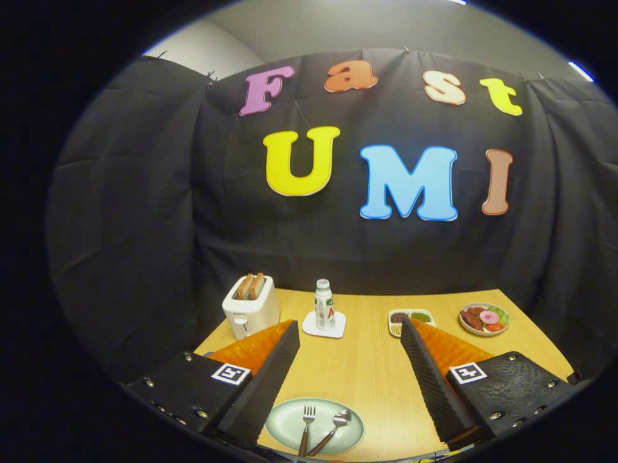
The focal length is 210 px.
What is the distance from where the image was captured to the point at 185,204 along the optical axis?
2.853 feet

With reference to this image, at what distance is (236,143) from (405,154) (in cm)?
69.9

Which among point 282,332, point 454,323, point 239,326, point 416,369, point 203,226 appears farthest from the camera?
point 203,226

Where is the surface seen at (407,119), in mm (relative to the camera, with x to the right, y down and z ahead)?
(329, -477, 589)

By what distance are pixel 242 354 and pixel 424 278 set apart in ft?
2.536

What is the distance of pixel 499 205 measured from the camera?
537mm

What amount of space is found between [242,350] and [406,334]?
4.38 inches

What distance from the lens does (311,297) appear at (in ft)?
2.475

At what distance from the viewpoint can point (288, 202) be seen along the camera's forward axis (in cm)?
76.5

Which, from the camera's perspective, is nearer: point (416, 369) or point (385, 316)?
point (416, 369)

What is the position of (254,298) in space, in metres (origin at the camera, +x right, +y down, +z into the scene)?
(-0.151, 0.198, 0.508)

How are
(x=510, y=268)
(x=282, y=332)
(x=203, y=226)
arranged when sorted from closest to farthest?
(x=282, y=332), (x=510, y=268), (x=203, y=226)

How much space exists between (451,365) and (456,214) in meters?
0.717

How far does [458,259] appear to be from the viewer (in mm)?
636

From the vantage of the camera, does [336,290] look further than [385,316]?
Yes

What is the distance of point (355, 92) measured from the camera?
2.065 feet

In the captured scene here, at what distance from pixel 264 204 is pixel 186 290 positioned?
2.015 feet

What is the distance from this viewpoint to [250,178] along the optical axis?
798 millimetres

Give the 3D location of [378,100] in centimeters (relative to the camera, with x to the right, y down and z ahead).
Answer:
(22.9, -58.2, 60.8)

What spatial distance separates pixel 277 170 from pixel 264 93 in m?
0.484

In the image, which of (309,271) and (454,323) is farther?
(309,271)

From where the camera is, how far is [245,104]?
2.537 ft

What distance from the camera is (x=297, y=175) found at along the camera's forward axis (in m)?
0.741
